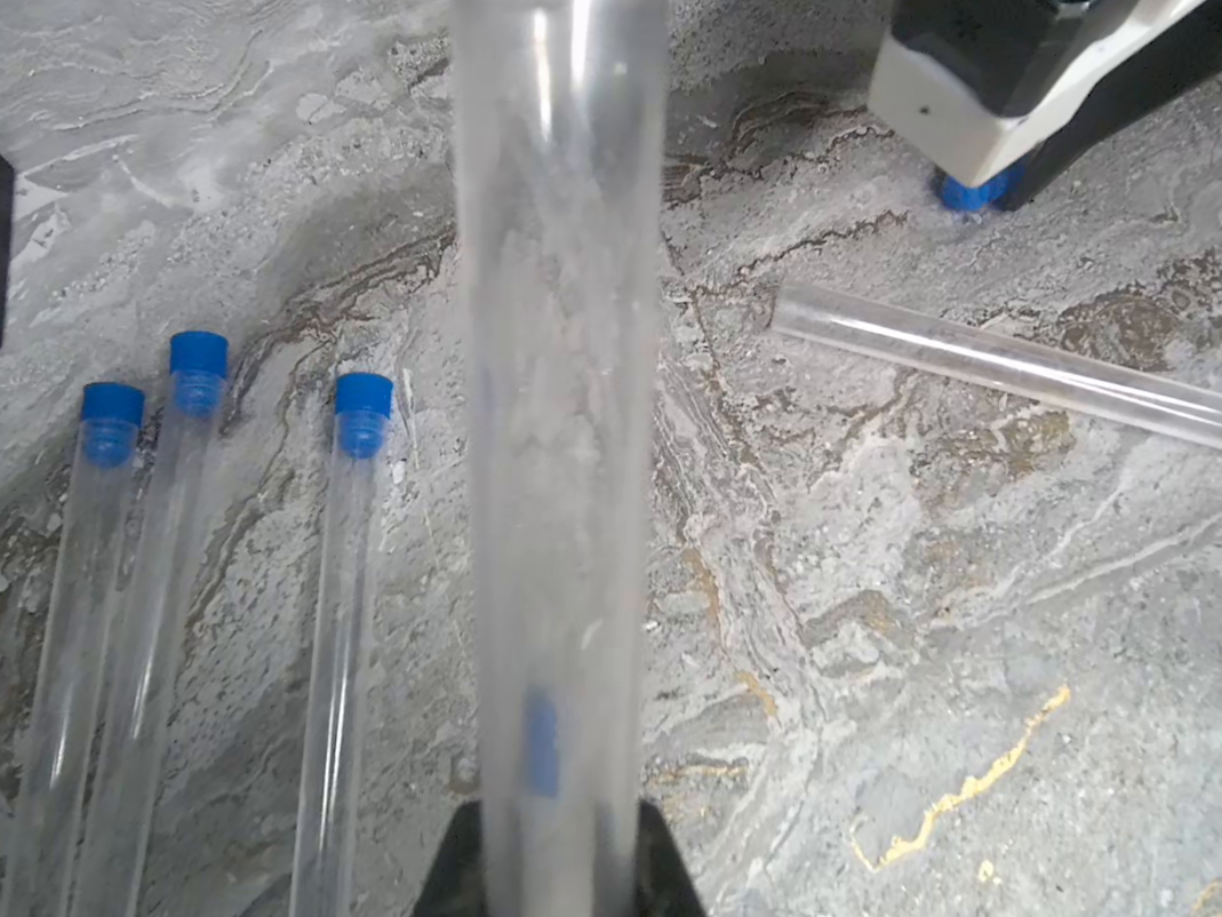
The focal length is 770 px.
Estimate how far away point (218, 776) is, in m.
0.199
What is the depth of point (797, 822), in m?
0.190
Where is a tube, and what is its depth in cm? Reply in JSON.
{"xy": [1061, 379], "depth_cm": 22.3}
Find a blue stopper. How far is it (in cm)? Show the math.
Position in the image: (360, 392)
Endpoints: (363, 373), (363, 457)
Apparent span = 457 - 373 = 84 px
Real span ≈ 2.2 cm
Depth = focal length × real span / apparent span = 770 × 2.2 / 84 = 20.2 cm
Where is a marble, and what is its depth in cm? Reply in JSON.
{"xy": [1168, 768], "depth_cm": 19.1}
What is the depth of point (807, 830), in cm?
18.9
